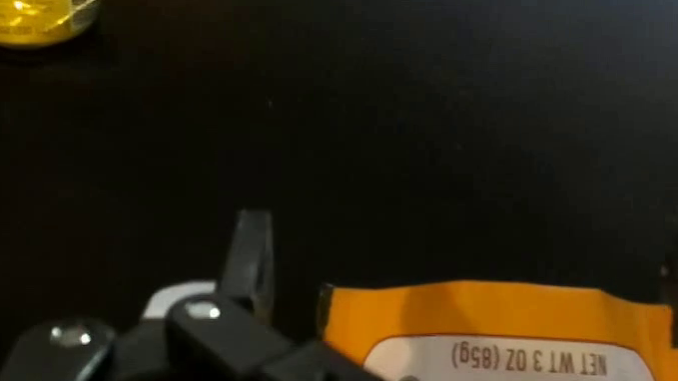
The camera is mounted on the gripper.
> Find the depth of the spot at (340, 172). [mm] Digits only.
303
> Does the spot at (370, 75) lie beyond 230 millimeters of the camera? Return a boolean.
true
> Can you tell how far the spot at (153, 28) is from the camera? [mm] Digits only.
328
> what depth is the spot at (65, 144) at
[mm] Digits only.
296
